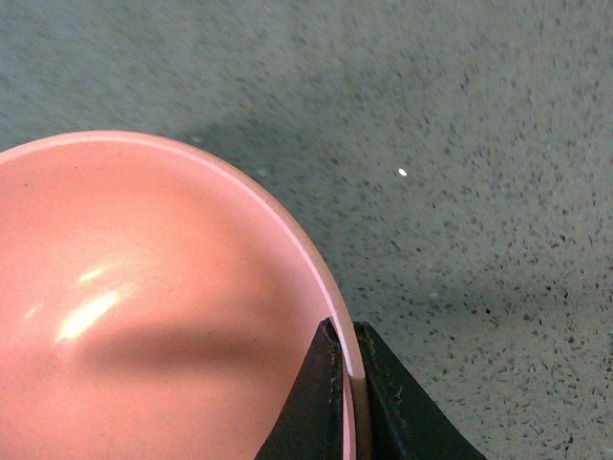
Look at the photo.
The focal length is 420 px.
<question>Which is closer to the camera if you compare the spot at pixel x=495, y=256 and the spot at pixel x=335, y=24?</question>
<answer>The spot at pixel x=495, y=256, it seems.</answer>
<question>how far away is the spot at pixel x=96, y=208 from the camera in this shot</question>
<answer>12.3 cm.</answer>
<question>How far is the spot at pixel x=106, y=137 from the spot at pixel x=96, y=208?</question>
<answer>Roughly 3.6 cm.</answer>
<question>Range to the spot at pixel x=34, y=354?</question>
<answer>Approximately 13.2 cm.</answer>
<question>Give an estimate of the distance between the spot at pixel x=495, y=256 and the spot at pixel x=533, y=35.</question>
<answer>Around 10.6 cm, point to point.</answer>
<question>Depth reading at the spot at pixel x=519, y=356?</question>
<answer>Somewhere near 15.4 cm.</answer>
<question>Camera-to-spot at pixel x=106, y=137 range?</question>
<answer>It's 9.4 cm away.</answer>
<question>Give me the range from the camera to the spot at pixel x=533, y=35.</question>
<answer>Somewhere near 19.1 cm.</answer>
